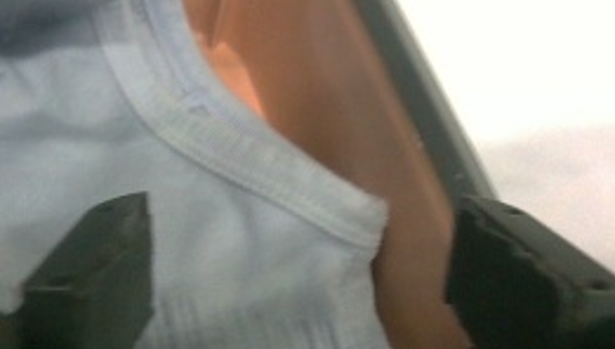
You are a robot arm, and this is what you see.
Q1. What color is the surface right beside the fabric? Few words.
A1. Orange-brown

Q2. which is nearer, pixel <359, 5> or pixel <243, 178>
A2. Pixel <243, 178>.

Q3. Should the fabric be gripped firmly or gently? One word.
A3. Gently

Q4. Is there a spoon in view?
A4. No, no spoon visible

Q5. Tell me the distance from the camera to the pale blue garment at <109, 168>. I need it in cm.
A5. 14.0 cm.

